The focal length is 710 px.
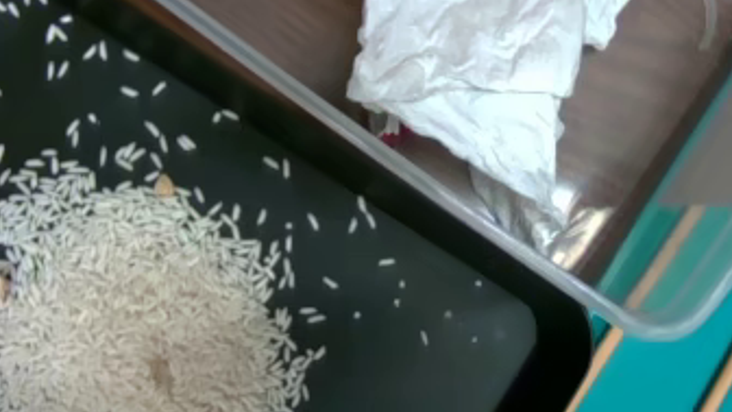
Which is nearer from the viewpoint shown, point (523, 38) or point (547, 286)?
point (523, 38)

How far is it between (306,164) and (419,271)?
6.2 centimetres

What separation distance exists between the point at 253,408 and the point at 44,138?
0.416ft

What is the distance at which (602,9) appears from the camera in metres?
0.26

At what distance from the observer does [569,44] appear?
0.23 m

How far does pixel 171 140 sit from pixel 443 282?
0.387 ft

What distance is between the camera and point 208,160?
0.29 m

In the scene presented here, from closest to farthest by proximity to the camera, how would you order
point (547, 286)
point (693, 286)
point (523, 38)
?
1. point (693, 286)
2. point (523, 38)
3. point (547, 286)

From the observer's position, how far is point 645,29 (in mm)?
297

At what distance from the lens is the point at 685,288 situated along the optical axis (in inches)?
7.89

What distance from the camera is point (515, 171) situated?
8.96 inches

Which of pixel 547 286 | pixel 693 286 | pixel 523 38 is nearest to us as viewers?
pixel 693 286

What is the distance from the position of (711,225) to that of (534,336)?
96mm

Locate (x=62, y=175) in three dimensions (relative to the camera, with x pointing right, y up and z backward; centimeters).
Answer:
(-11.0, 1.1, -28.5)

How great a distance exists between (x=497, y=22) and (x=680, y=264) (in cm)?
9.9

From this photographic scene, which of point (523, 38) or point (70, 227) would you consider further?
point (70, 227)

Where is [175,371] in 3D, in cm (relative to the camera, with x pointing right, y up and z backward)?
(-7.1, -6.3, -28.0)

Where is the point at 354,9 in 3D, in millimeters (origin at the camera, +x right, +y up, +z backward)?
(-3, 79, -295)

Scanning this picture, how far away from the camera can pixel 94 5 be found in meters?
0.28

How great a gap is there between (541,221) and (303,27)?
0.12 metres

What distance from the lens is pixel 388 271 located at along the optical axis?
0.29 metres

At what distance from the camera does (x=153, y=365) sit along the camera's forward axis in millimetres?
280
